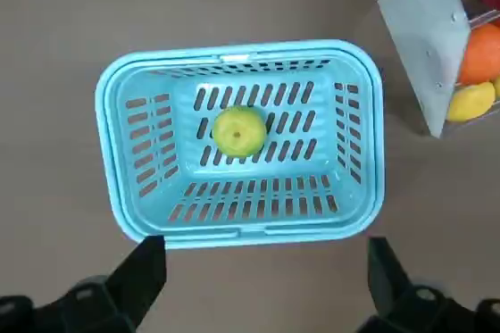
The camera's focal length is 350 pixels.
The sideways direction that takes the gripper away from the blue basket seen at (312,187) is left.
Best lateral move for the gripper to line up with the green apple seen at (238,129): left.
Toward the blue basket seen at (312,187), the green apple must move in the image in this vertical direction: down.
